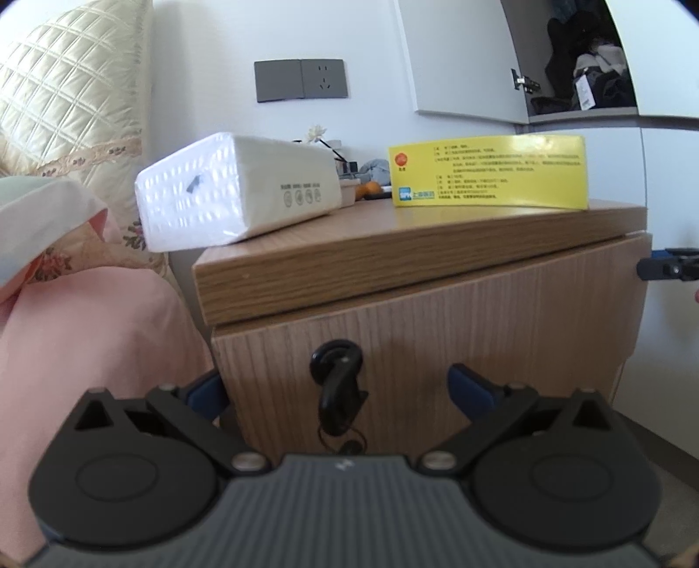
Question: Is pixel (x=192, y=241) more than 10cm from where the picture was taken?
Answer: Yes.

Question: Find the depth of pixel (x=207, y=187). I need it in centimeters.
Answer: About 14.9cm.

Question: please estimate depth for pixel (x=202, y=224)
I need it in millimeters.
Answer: Pixel (x=202, y=224) sits about 157mm away.

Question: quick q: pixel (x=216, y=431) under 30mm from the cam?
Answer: No.

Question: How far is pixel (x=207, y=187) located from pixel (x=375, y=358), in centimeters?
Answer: Close to 11.8cm.

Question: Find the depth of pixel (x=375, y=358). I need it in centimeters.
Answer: Somewhere near 12.8cm.

